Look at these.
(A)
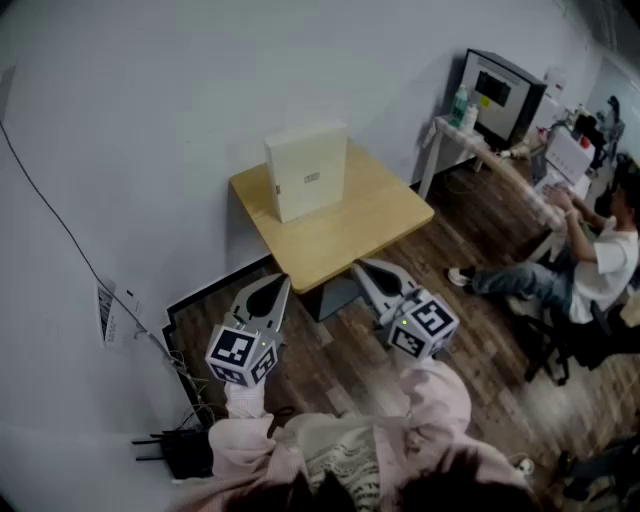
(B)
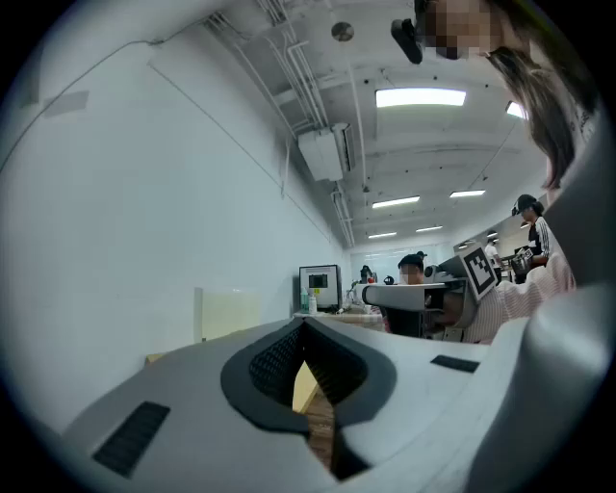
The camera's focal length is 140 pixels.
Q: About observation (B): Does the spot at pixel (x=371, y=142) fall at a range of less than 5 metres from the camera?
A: yes
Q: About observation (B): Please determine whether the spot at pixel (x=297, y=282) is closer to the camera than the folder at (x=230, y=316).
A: no
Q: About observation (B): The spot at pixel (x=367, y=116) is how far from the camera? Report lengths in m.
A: Roughly 1.7 metres.
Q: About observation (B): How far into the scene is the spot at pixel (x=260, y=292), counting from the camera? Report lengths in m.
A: Around 1.1 metres.
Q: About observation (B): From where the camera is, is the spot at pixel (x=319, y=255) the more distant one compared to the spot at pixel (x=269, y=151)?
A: yes
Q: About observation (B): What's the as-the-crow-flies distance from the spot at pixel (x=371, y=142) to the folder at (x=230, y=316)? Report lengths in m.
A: 3.1 metres
